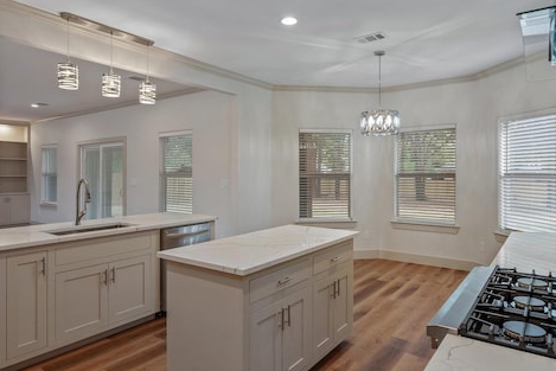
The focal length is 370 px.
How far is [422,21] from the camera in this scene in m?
3.16

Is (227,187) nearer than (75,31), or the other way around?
(75,31)

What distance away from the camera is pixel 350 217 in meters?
5.74

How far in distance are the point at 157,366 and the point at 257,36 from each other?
2930mm

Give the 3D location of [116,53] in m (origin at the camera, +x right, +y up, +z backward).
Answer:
(-1.56, 1.28, -3.53)

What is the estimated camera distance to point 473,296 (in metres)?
1.27

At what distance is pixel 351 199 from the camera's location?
572cm

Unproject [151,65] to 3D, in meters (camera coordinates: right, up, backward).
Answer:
(-1.34, 1.27, -3.86)

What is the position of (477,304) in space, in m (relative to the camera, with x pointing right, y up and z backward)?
(0.64, -0.38, -1.21)

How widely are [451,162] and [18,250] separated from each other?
16.4 ft

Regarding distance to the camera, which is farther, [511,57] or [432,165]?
[432,165]

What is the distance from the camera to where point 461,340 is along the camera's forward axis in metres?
1.00

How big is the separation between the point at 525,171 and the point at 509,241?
2166mm

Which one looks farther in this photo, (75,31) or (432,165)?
(432,165)

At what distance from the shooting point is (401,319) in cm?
352

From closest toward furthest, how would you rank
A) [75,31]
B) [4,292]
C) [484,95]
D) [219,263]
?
[219,263]
[4,292]
[75,31]
[484,95]

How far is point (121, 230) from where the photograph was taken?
3.12 m

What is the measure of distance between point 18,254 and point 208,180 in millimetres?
2951

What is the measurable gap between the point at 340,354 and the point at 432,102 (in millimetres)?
3851

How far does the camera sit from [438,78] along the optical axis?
5092 mm

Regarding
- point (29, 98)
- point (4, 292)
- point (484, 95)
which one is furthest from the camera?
point (29, 98)

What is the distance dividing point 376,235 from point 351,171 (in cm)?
107

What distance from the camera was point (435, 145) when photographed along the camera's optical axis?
209 inches
